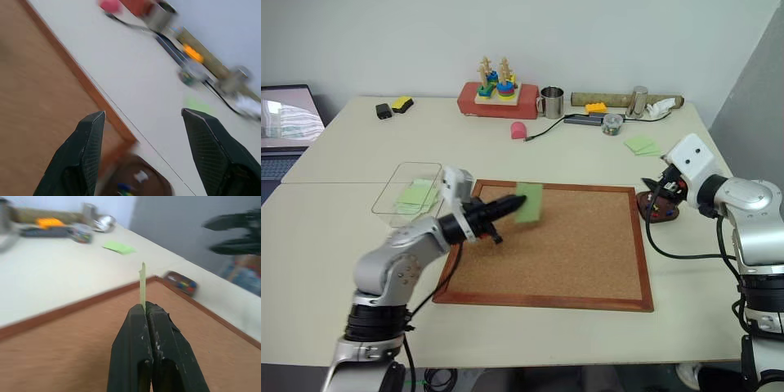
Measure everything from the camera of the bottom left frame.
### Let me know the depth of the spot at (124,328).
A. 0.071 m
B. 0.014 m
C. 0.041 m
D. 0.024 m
A. 0.071 m

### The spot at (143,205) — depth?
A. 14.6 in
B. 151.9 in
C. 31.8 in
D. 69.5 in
C. 31.8 in

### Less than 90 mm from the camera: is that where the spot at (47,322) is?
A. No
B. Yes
A. No

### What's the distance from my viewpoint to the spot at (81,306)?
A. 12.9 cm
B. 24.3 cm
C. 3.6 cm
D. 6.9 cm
B. 24.3 cm

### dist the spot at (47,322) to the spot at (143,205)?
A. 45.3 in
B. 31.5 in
B. 31.5 in

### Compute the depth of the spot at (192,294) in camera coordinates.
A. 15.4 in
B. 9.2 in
A. 15.4 in

